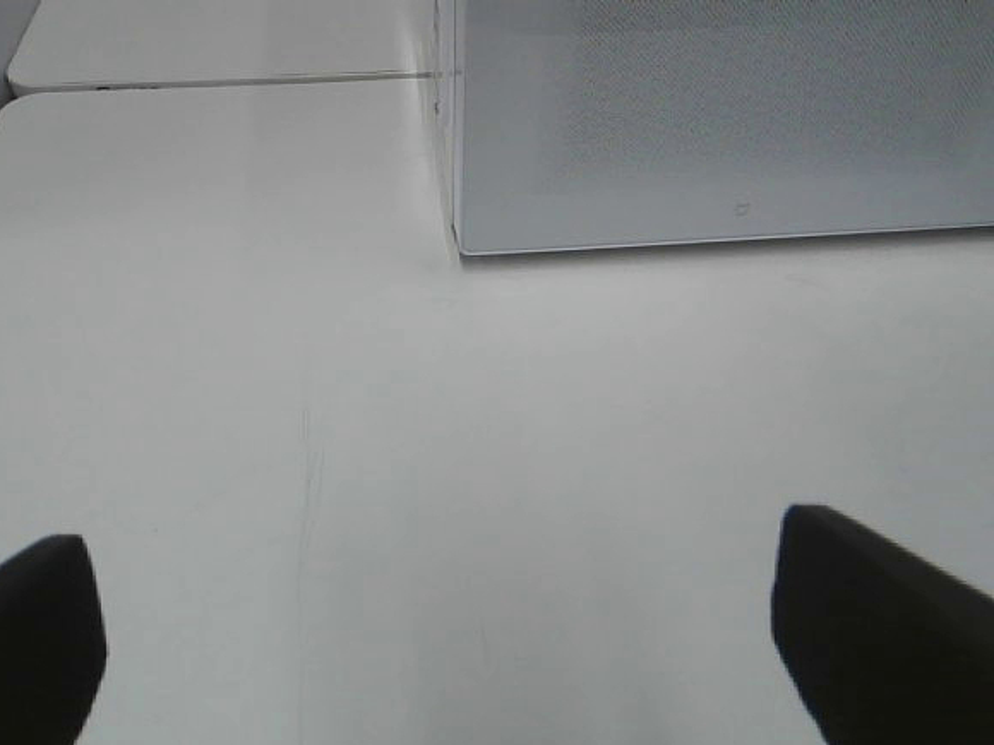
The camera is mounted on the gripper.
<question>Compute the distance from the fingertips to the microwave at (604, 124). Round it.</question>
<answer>40 centimetres.</answer>
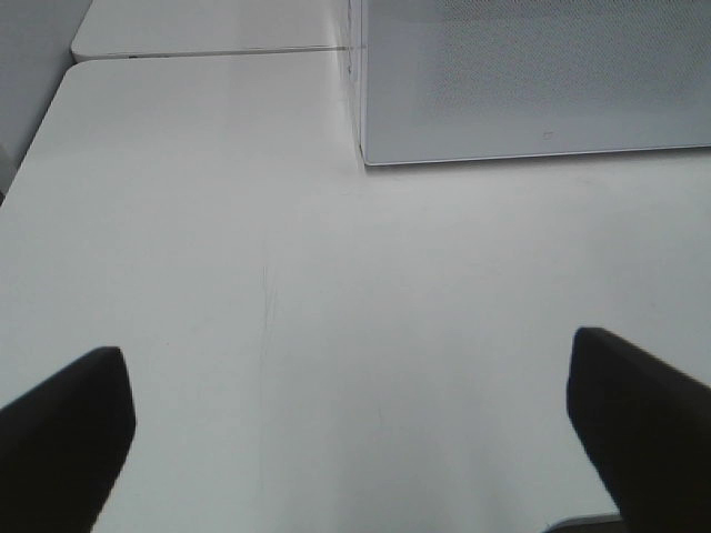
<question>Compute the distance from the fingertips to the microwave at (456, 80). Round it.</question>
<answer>40 centimetres.</answer>
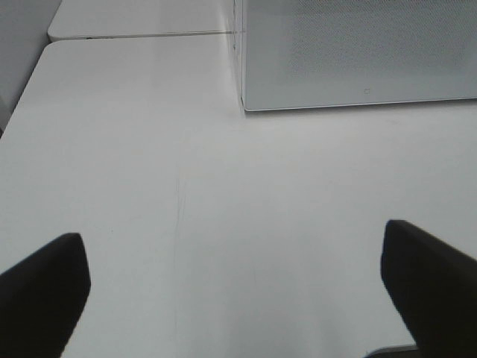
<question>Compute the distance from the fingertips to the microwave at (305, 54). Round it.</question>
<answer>41 centimetres.</answer>
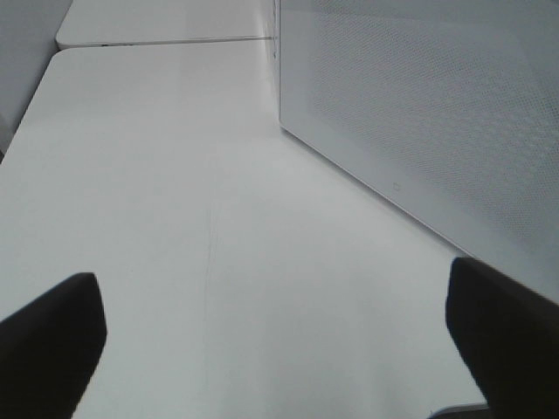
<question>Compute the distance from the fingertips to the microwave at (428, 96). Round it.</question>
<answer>28 centimetres.</answer>
